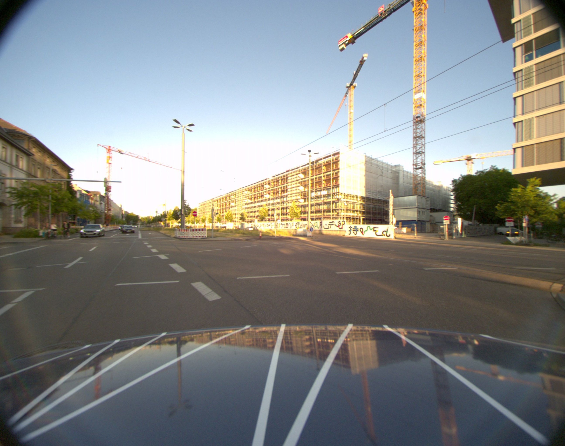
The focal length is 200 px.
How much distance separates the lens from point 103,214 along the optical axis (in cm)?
5966

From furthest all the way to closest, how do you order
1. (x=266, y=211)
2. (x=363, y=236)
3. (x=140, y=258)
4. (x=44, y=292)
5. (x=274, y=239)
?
(x=266, y=211) > (x=363, y=236) > (x=274, y=239) > (x=140, y=258) > (x=44, y=292)

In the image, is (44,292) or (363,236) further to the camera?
(363,236)

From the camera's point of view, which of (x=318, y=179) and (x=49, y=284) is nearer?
(x=49, y=284)

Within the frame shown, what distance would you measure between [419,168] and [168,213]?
66953 mm

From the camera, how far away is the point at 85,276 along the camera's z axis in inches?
253

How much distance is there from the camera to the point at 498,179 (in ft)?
204

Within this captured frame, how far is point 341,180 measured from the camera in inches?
1919

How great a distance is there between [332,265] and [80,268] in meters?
9.62

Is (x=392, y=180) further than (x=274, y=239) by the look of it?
Yes

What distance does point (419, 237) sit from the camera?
29644mm

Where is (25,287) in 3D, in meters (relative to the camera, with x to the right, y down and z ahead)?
(-6.83, 1.65, 5.25)

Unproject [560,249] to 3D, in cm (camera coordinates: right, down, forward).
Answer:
(2443, 216, 1753)

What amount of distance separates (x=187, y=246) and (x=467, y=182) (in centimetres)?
9047

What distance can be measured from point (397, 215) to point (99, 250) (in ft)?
170

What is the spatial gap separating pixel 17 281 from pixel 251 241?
13779mm

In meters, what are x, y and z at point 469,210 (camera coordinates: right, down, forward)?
(61.38, -4.84, 65.50)

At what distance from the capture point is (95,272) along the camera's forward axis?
22.1 feet

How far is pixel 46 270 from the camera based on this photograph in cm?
713

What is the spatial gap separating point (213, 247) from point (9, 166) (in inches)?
1345

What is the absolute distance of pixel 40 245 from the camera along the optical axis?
52.4ft

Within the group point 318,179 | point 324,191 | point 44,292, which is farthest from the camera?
point 318,179

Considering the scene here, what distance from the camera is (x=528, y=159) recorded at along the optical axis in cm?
2324
